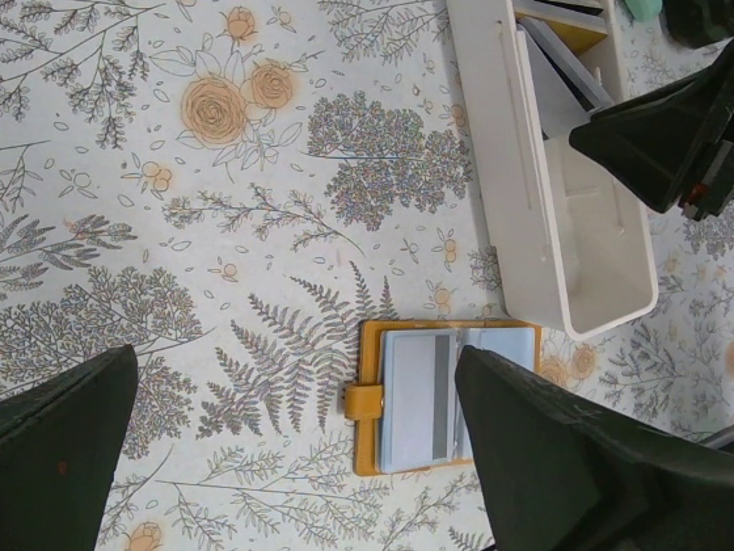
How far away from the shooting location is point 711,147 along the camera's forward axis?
314 millimetres

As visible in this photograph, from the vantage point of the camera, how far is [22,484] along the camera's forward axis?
8.3cm

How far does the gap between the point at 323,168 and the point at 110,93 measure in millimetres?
132

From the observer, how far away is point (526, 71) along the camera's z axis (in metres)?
0.362

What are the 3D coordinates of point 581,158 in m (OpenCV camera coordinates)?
(0.159, -0.088, 0.443)

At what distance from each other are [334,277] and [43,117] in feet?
0.620

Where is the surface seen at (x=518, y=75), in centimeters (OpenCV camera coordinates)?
(9.2, -12.4, 36.3)

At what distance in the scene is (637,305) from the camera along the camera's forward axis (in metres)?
0.420

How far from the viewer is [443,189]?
1.338ft

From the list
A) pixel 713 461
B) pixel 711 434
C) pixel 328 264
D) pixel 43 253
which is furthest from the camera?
pixel 711 434

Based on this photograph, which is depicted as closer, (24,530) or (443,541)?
(24,530)

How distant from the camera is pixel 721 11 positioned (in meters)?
0.492

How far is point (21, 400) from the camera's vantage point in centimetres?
9.5

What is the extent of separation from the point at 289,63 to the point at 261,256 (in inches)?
4.73

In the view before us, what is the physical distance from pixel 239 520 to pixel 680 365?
434mm

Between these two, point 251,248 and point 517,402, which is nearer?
point 517,402

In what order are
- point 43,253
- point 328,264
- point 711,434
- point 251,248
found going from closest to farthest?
point 43,253
point 251,248
point 328,264
point 711,434

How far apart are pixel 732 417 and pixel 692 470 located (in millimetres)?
624

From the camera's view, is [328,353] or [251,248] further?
[328,353]

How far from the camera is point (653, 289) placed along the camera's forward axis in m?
0.422

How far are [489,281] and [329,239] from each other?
136 mm

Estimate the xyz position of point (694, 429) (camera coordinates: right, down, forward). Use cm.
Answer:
(30.9, 14.7, 56.3)

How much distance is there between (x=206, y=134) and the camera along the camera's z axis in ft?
1.051
